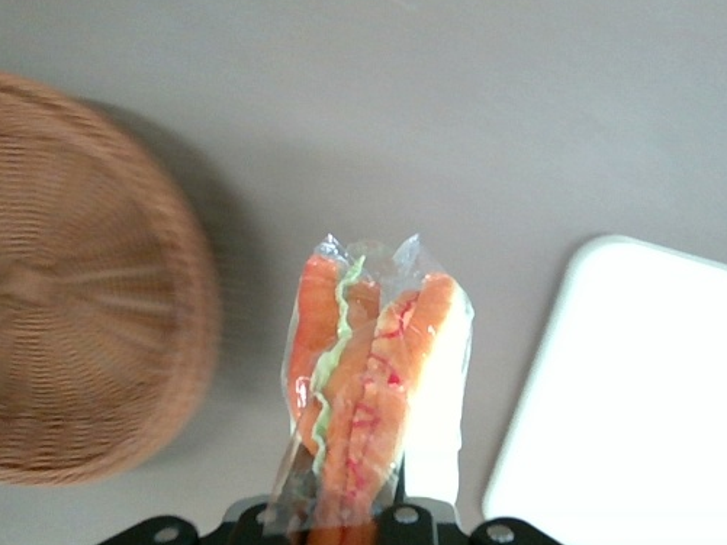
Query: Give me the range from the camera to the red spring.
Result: not in the image
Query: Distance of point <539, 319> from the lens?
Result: 42.0 centimeters
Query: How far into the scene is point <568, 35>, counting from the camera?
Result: 37.2 centimeters
